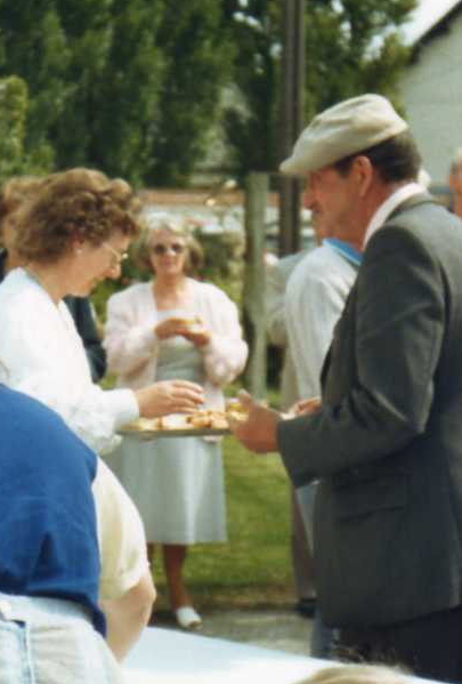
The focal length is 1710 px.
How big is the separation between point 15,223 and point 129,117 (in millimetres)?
32308

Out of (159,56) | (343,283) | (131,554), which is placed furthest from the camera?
(159,56)

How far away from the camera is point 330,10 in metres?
38.5

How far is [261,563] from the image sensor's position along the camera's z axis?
27.5ft

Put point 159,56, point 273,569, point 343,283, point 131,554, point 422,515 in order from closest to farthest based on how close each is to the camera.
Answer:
point 131,554 < point 422,515 < point 343,283 < point 273,569 < point 159,56

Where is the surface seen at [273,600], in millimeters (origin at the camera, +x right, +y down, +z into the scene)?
(188, 1142, 7547)

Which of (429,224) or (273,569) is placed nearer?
(429,224)

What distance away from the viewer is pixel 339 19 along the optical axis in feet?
125

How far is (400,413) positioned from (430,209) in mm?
436

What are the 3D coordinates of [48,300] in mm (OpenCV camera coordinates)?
(-442, -100, 4126)

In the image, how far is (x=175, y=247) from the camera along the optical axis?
7.12 meters

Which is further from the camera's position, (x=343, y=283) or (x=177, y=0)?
(x=177, y=0)

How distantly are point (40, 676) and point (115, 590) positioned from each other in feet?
1.38

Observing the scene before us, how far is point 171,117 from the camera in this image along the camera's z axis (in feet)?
122

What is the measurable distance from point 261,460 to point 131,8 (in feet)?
82.4

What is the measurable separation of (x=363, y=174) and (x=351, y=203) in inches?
2.6

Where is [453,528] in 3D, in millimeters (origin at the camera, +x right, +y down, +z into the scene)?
(439, 368, 3393)

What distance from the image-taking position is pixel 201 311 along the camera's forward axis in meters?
7.23

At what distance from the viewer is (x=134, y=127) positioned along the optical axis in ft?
118

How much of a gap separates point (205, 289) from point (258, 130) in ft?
102

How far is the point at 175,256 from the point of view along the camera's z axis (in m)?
7.12

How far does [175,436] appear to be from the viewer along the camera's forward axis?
651 cm

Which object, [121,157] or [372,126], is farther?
[121,157]
